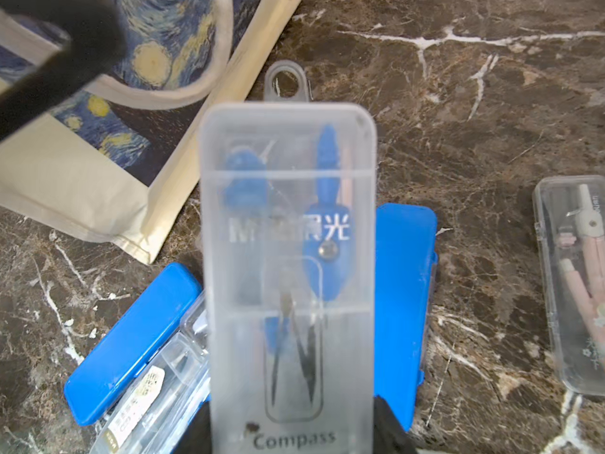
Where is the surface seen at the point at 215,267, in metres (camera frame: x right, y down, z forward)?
(-0.020, 0.009, 0.074)

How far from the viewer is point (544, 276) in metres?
0.23

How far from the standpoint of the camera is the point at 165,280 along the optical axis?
0.993ft

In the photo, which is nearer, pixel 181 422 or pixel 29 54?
pixel 29 54

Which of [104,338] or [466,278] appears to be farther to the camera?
[104,338]

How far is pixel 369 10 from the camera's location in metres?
0.38

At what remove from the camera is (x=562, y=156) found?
0.26 metres

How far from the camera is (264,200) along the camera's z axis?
0.241 ft

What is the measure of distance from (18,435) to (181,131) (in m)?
0.33

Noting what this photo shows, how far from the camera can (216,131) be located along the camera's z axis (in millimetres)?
73

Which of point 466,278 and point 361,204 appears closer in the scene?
point 361,204

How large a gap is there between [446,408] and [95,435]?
307mm

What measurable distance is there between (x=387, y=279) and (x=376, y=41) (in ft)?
0.82

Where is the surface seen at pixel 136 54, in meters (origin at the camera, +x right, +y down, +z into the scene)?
(-0.125, -0.120, 0.239)

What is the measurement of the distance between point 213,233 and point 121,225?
0.27 metres

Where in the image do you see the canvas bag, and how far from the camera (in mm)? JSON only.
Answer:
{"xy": [74, 183], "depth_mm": 243}

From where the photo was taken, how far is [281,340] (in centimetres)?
7.5

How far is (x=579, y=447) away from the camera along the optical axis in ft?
0.66
